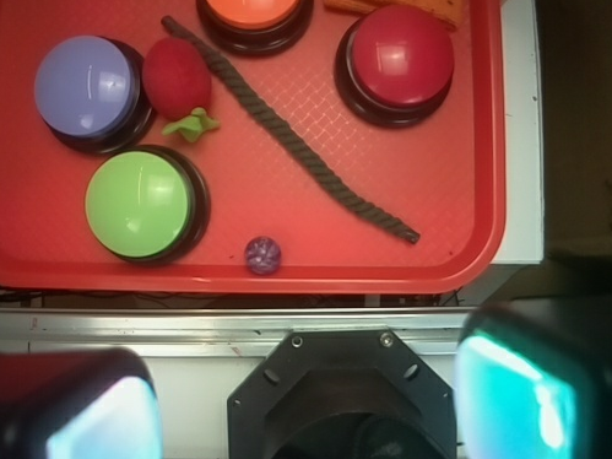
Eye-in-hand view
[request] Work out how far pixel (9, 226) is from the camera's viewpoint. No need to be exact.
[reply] approximately 12 in
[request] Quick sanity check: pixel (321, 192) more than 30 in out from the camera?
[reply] no
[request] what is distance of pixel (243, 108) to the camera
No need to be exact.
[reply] approximately 12 in
